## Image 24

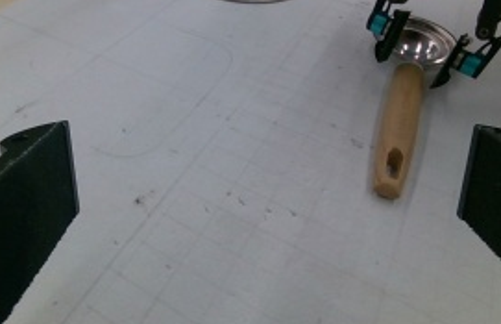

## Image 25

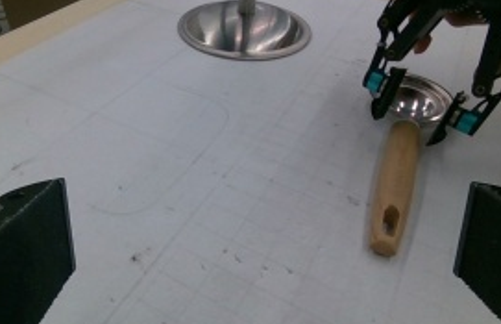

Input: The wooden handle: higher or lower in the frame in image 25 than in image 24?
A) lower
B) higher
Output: A)
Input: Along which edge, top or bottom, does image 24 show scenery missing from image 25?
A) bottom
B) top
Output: A)
